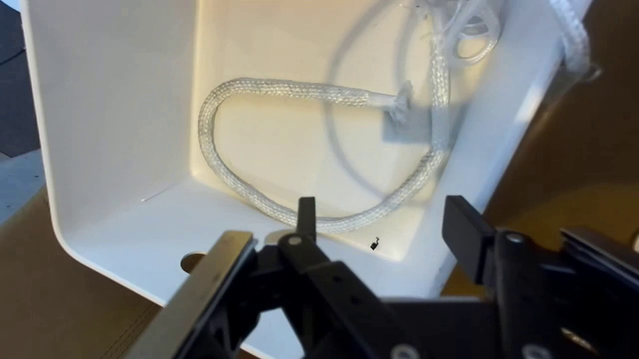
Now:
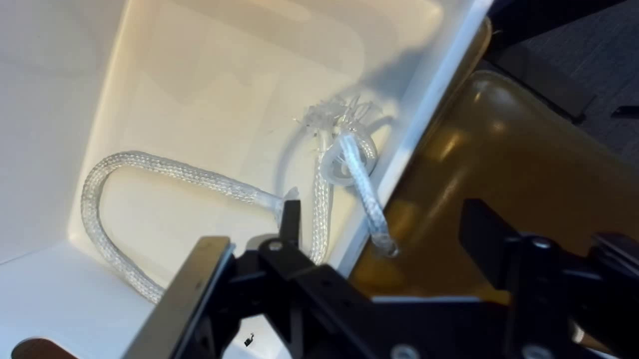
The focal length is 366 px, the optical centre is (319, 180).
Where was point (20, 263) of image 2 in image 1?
[161, 199]
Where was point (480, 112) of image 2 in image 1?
out of view
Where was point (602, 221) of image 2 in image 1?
out of view
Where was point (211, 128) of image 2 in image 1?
[311, 35]
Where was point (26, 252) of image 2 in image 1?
[163, 189]
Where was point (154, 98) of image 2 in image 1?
[248, 16]
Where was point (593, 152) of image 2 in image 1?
out of view
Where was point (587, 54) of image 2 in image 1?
out of view
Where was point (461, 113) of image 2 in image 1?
out of view
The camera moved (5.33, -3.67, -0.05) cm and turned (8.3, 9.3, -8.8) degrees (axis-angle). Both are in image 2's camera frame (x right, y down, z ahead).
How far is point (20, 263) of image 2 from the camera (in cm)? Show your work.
In image 1: (161, 199)
Lens distortion: small
With the camera's turn undone = (161, 199) rotated by (-8.3, -9.3, 8.8) degrees = (76, 225)
Shift in x = 76 - 20 = 56 px
Pixels from centre = 76 - 319 = -243 px
Depth = (focal length * move right - pixels from centre * move ahead) / shift = (366 * 5.33 - (-243) * (-0.05)) / 56 = (1950.78 - 12.15) / 56 = 1938.63 / 56 = 34.6 cm
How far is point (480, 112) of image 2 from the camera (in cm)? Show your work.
In image 1: out of view, so can't triangulate
Estimated depth: about 29.6 cm
